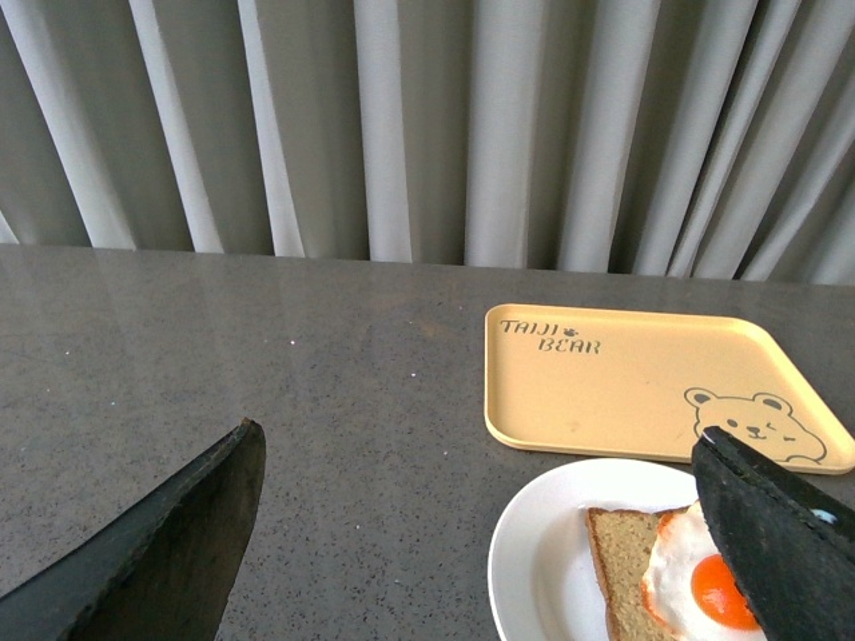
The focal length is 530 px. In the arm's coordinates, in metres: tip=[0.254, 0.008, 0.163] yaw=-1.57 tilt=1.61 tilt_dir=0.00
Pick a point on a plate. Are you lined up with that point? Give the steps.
Plate: at (535, 560)
Where the gripper would land, going straight down: below the picture
Gap right in the picture ≈ 0.069 m
Gap up in the picture ≈ 0.150 m
Picture right, in the arm's axes = (cos(yaw), sin(yaw)) = (cos(-1.57), sin(-1.57)) = (0.001, -1.000)
Picture up, in the arm's axes = (-sin(yaw), cos(yaw)) = (1.000, 0.001)
Move = gap right · picture right + gap up · picture up = 0.069 · (0.001, -1.000) + 0.150 · (1.000, 0.001) = (0.150, -0.069) m
New position = tip + move = (0.254, 0.008) + (0.150, -0.069) = (0.404, -0.061) m
Length of the move = √(0.150² + (-0.069)²) = 0.165 m
Lined up (within 0.02 m)? 0.165 ≥ 0.02, so no
